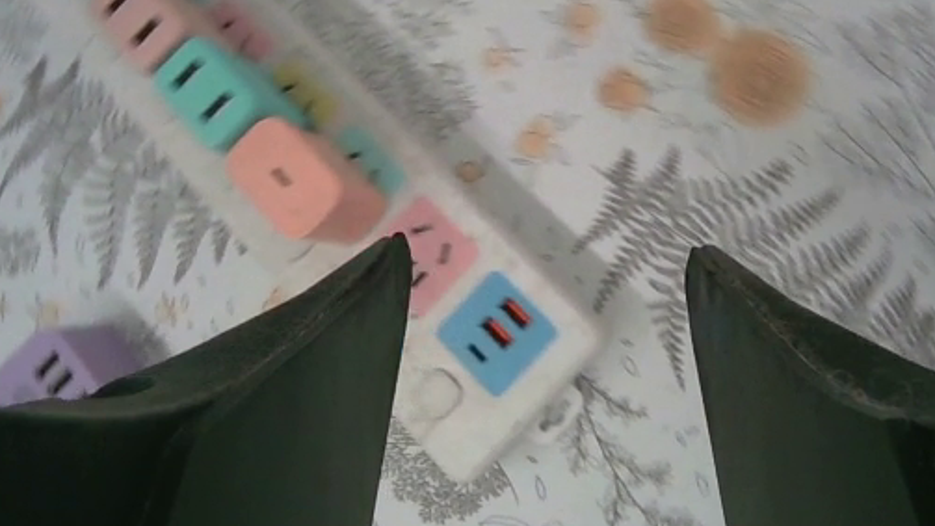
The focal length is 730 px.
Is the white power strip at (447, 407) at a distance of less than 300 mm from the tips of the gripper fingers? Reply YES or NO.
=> YES
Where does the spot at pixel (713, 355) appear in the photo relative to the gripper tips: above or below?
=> below
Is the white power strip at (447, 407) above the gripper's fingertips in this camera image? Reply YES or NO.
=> NO
